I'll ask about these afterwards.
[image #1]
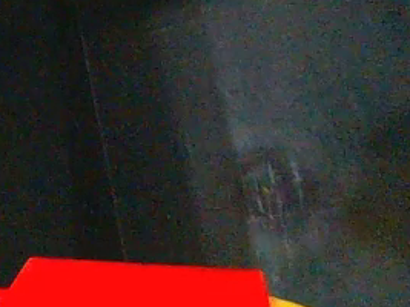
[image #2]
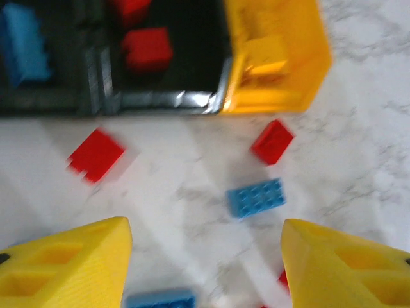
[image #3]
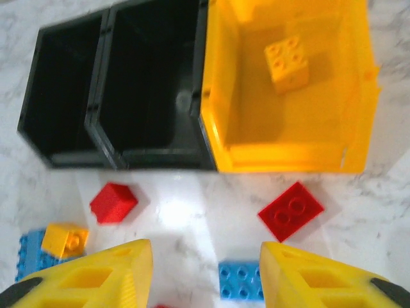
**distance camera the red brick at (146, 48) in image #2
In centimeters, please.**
24.7 cm

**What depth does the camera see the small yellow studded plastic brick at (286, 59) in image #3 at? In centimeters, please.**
22.4 cm

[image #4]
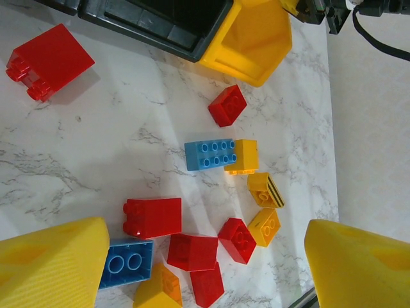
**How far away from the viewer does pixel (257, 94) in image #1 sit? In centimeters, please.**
18.2 cm

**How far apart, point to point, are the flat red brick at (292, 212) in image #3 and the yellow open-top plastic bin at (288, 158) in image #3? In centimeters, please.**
4.6 cm

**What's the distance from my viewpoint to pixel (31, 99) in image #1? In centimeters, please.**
16.0 cm

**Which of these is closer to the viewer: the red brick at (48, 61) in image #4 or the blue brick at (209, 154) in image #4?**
the red brick

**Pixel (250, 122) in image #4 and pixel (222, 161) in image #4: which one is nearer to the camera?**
pixel (222, 161) in image #4

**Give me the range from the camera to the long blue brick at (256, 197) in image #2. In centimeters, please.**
27.7 cm

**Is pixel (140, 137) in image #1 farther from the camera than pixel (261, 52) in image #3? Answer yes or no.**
no

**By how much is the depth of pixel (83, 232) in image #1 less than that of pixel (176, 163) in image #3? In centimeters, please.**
8.2 cm

